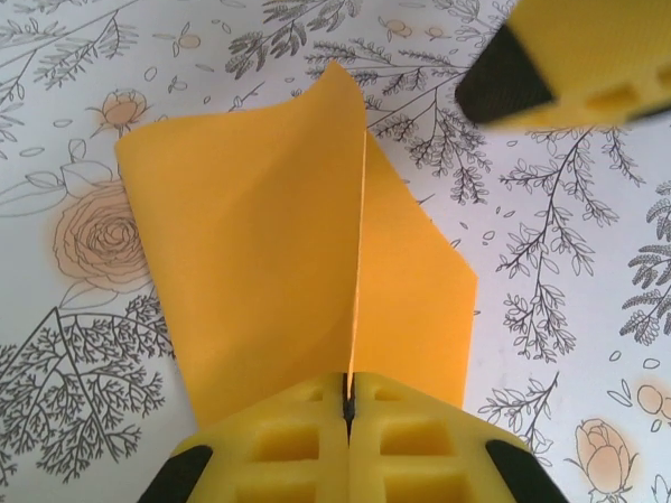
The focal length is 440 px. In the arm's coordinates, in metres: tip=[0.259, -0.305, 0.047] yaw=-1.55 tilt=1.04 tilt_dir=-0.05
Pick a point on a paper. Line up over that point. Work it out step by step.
Paper: pixel (258, 245)
Spot straight below the gripper: (334, 421)
Error right in the image ≈ -0.025 m
Error up in the image ≈ 0.052 m
Image right, in the arm's axes = (cos(yaw), sin(yaw)) = (cos(-1.55), sin(-1.55)) = (0.021, -1.000)
Image up, in the arm's axes = (-sin(yaw), cos(yaw)) = (1.000, 0.021)
Move = error right × image right + error up × image up = -0.025 × (0.021, -1.000) + 0.052 × (1.000, 0.021) = (0.051, 0.026) m
New position = tip + move = (0.259, -0.305) + (0.051, 0.026) = (0.310, -0.279) m
Distance to move = √(0.051² + 0.026²) = 0.057 m
Already lined up (within 0.02 m)? 0.057 ≥ 0.02, so no
